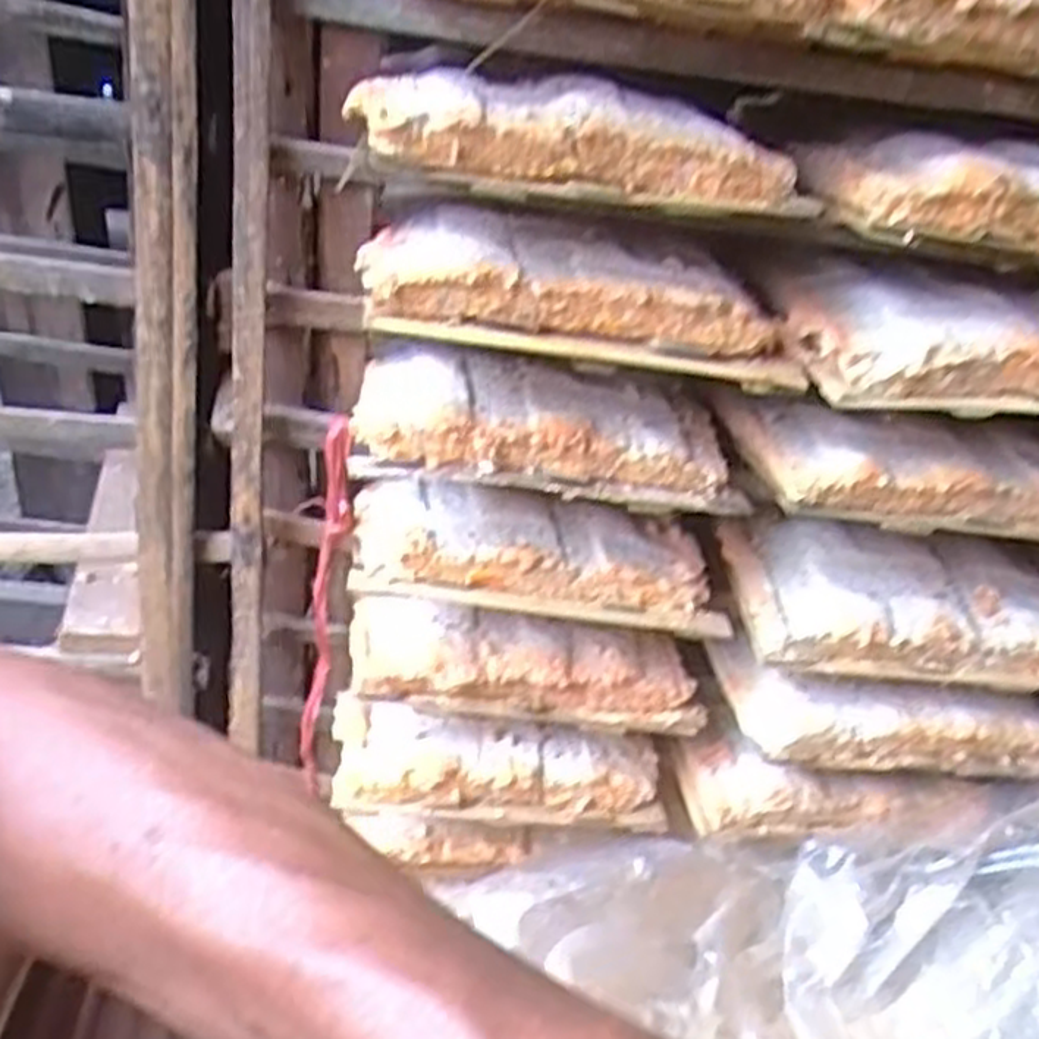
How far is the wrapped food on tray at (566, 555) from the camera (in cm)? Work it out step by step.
Edge pixels: (353, 529), (709, 584)
Actual span ≈ 22.8 cm
Span in pixels = √((709 - 353)² + (584 - 529)²) = 360 px
Focal length ≈ 1060 px
Distance = focal length × actual span / span in pixels = 1060 × 22.8 / 360 = 67.1 cm
